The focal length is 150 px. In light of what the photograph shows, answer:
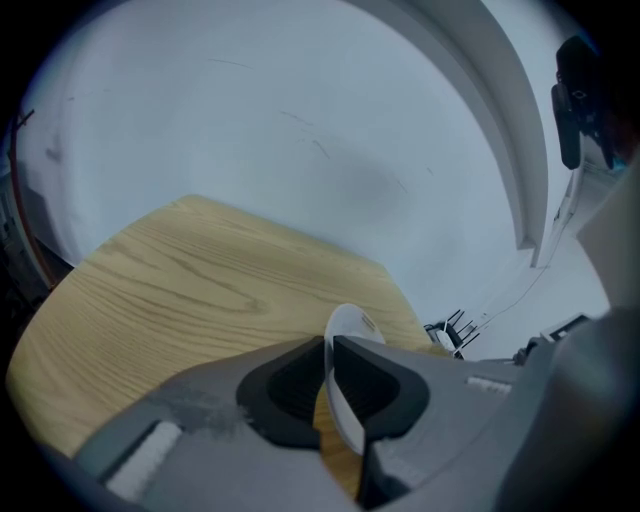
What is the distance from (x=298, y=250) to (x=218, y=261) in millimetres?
154

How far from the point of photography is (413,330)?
0.268m

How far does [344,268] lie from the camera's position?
1.102 feet

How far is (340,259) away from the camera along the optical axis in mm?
362

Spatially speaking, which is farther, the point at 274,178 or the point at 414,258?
the point at 414,258

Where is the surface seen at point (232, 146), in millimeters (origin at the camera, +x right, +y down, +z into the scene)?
(-193, -241, 251)

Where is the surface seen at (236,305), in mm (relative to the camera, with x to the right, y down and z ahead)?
(-94, 52, 149)

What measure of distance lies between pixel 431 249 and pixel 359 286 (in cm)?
37.7

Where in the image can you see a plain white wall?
(250, 120)

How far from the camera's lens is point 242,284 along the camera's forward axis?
0.175 m

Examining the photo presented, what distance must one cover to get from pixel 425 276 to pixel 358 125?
1.908ft

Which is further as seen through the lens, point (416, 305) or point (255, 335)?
point (416, 305)

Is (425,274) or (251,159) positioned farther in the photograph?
(425,274)

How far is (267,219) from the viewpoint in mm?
348

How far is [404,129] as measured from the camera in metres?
0.267

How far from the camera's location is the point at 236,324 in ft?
0.436

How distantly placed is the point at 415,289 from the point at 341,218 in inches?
18.37

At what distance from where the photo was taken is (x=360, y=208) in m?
0.380
